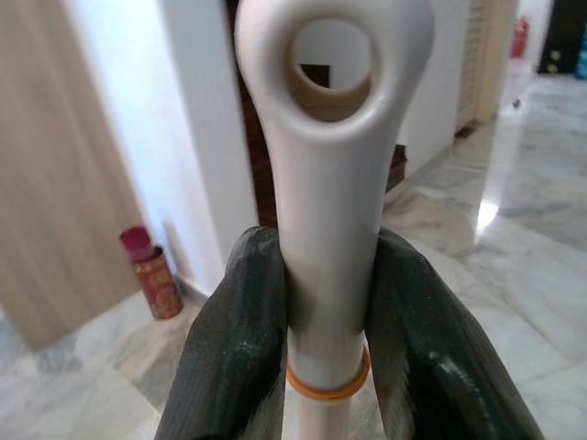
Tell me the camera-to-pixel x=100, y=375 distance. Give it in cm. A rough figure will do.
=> Somewhere near 100 centimetres.
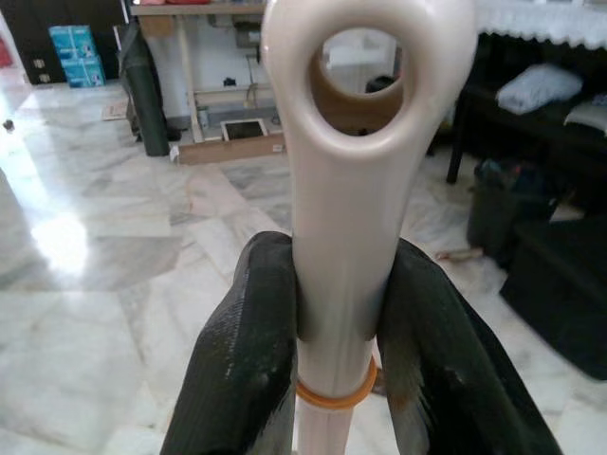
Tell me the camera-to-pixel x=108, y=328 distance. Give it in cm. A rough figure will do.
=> Somewhere near 104 centimetres.
